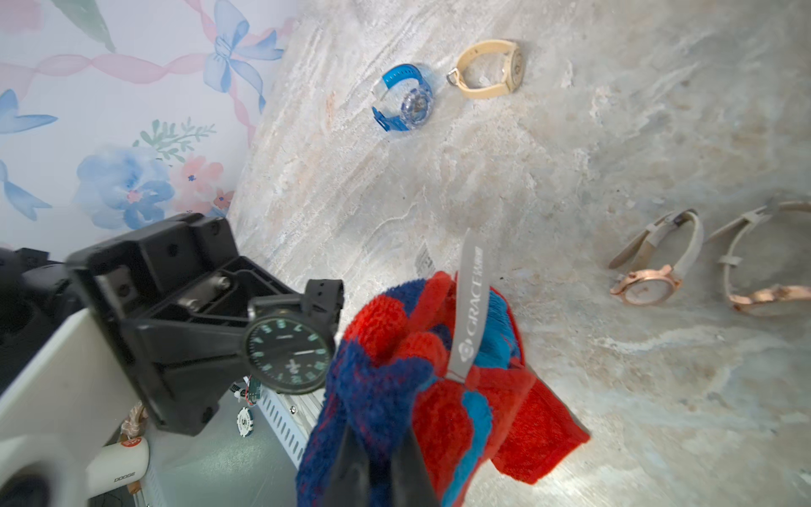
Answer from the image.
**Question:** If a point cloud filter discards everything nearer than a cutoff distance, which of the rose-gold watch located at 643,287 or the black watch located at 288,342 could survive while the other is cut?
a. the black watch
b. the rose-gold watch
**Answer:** b

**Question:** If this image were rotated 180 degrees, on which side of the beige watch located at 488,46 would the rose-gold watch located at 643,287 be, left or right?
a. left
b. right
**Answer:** a

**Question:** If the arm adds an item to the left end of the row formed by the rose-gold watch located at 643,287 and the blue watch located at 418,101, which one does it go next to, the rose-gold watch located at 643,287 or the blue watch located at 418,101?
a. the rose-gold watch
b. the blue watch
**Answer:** b

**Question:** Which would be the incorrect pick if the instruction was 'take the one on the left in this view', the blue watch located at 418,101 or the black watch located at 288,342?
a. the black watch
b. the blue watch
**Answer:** b

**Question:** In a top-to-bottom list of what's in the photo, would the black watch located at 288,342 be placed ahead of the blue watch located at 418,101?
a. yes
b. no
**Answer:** b

